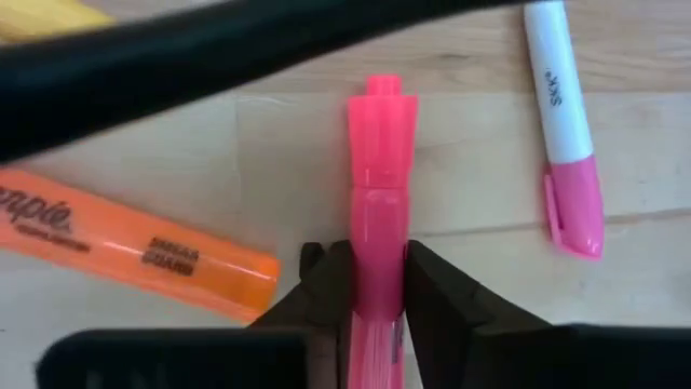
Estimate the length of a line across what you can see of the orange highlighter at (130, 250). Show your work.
Physical span: about 1.7 cm
Opposite edges: (121, 282), (143, 212)
Span in the image = sqrt((143 - 121)^2 + (282 - 212)^2) = 73 px
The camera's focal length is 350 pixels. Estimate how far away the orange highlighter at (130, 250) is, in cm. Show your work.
Depth = focal length * physical span / span in the image = 350 * 1.7 / 73 = 8.2 cm
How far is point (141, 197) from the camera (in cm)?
8.8
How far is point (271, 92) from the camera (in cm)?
8.9
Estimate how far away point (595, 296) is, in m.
0.125
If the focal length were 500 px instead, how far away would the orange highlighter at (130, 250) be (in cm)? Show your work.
Depth = focal length * physical span / span in the image = 500 * 1.7 / 73 = 11.6 cm
